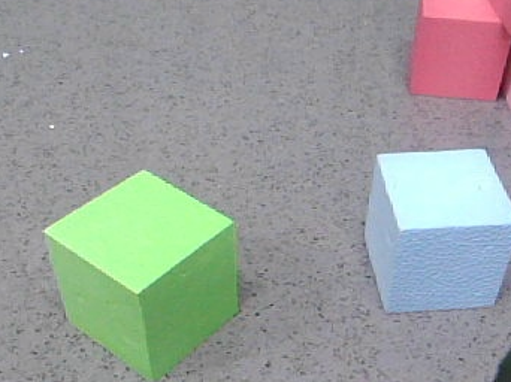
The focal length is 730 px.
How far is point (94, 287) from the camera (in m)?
0.321
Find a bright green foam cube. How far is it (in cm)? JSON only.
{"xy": [144, 255], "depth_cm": 31.4}
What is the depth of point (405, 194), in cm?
35.6
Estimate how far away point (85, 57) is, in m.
0.547
